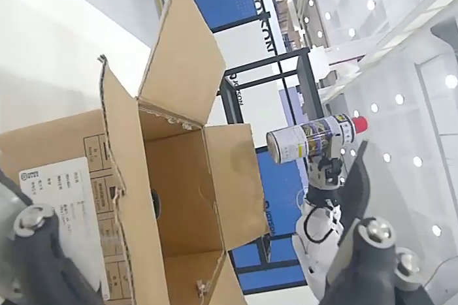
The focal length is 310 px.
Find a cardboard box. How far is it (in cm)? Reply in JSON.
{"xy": [208, 170], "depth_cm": 54.5}
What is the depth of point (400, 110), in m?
5.602
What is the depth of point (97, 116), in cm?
26.2
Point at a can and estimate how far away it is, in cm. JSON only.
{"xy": [310, 139], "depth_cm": 58.0}
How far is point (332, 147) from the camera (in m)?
0.582
